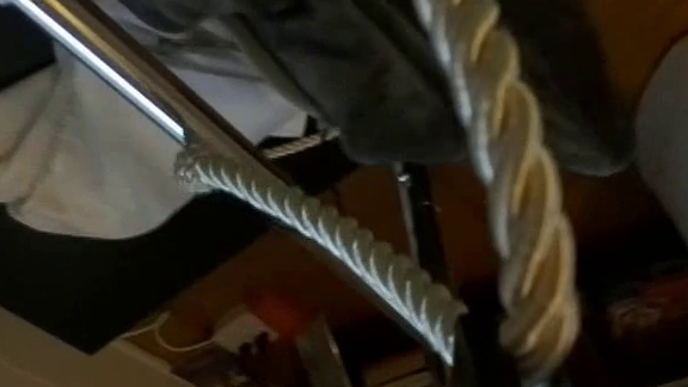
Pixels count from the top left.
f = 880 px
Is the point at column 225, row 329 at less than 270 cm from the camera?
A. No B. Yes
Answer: B
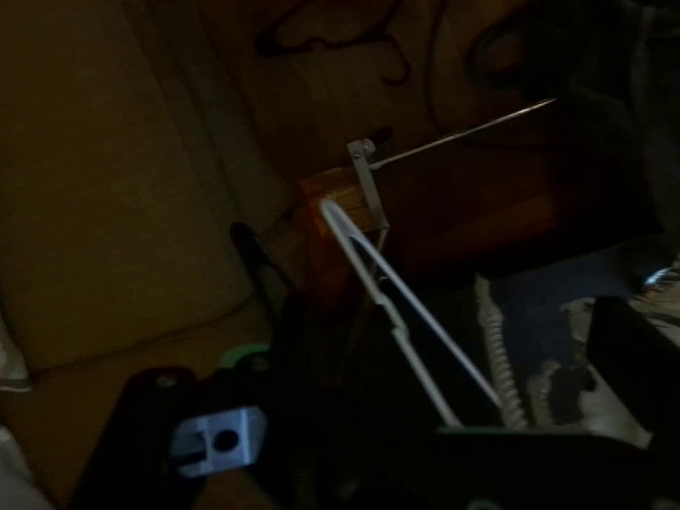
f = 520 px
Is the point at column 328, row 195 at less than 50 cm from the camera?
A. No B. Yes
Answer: A
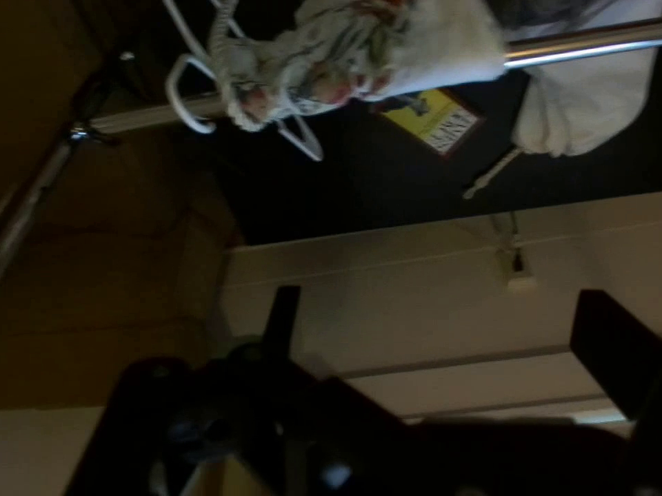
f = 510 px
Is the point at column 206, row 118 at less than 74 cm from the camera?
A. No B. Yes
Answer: B
